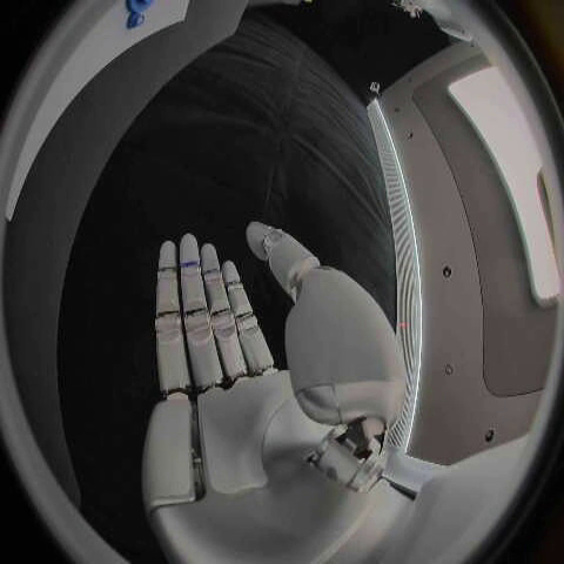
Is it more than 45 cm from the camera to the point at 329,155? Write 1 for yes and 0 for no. 1
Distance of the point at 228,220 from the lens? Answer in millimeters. 558 mm.
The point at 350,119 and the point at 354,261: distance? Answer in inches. 54.3 in.
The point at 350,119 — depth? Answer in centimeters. 124.7 cm.
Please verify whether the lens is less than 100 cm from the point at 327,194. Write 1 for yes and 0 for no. 1
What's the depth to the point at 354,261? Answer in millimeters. 891 mm.
